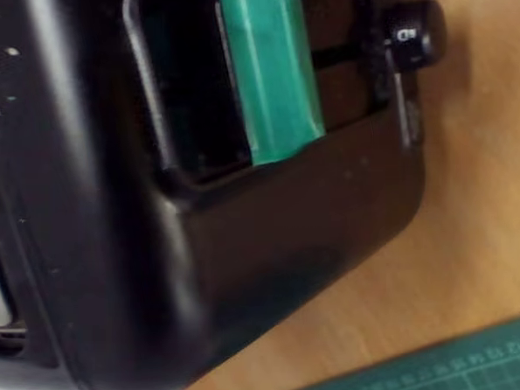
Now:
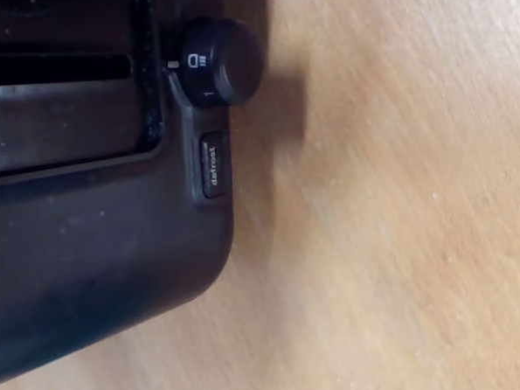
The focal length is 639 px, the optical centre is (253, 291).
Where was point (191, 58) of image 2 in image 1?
[401, 33]
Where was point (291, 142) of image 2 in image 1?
[458, 93]
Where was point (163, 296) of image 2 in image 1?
[391, 229]
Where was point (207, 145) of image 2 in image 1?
[410, 102]
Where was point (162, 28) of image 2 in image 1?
[381, 15]
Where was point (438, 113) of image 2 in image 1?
out of view
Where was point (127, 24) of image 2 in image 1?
[356, 15]
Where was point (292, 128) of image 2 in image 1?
[458, 82]
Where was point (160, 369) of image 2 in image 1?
[344, 316]
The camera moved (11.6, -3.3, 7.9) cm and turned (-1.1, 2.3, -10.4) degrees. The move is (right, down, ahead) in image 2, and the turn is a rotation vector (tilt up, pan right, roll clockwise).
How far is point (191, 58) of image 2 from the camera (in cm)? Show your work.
Match in image 1: (401, 33)
Lens distortion: small
Corrected for the turn = (401, 33) rotated by (1.1, -2.3, 10.4) degrees = (420, 50)
Shift in x = 420 - 191 = 229 px
Pixels from centre = 420 - 253 = 167 px
Depth = (focal length * move right - pixels from centre * move ahead) / shift = (639 * 11.6 - 167 * 7.9) / 229 = (7412.4 - 1319.3) / 229 = 6093.1 / 229 = 26.6 cm
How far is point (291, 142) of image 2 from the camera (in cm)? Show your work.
Match in image 1: (458, 93)
Lens distortion: small
Corrected for the turn = (458, 93) rotated by (1.1, -2.3, 10.4) degrees = (464, 120)
Shift in x = 464 - 291 = 173 px
Pixels from centre = 464 - 253 = 211 px
Depth = (focal length * move right - pixels from centre * move ahead) / shift = (639 * 11.6 - 211 * 7.9) / 173 = (7412.4 - 1666.9) / 173 = 5745.5 / 173 = 33.2 cm
